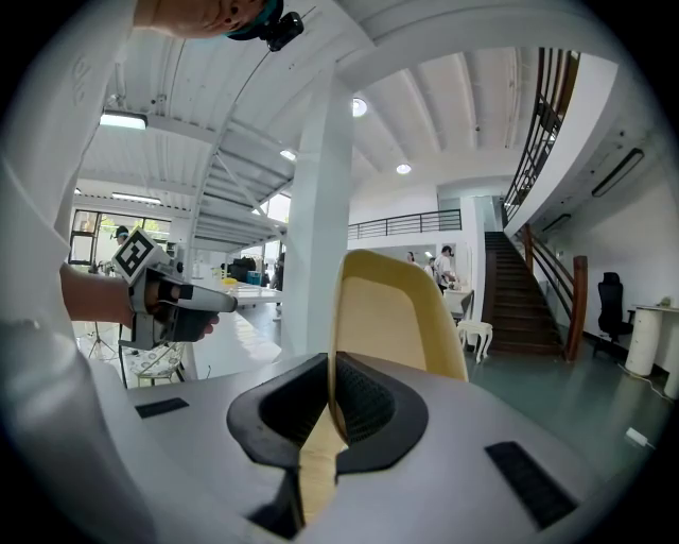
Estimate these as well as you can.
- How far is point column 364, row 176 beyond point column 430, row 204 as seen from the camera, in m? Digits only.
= 1.47
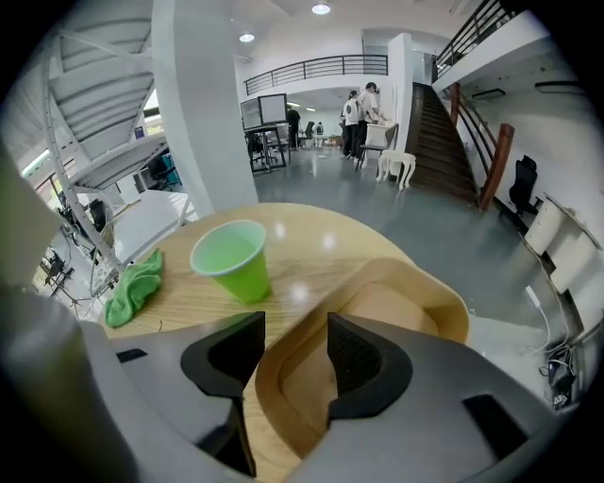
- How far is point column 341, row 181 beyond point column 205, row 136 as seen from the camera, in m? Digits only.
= 1.35
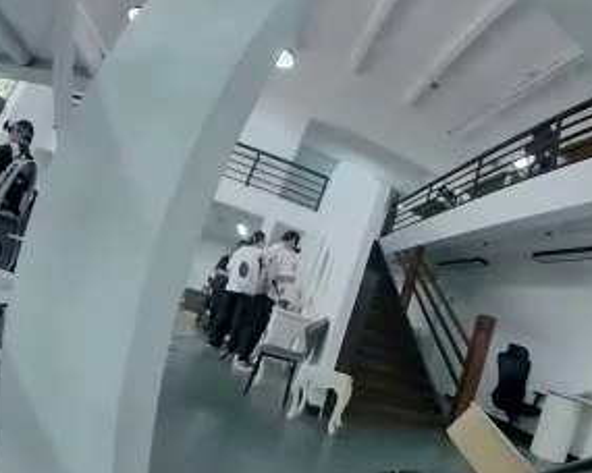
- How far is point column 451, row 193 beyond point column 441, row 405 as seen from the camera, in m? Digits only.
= 1.90
